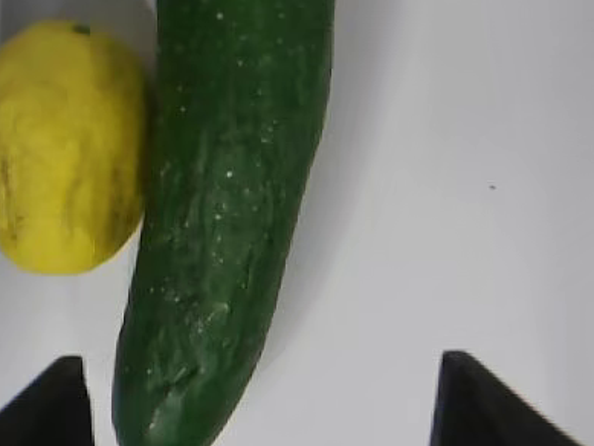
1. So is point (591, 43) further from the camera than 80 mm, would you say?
Yes.
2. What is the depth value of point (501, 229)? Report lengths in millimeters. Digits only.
210
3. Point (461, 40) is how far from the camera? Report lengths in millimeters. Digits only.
196
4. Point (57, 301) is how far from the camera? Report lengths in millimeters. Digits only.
248
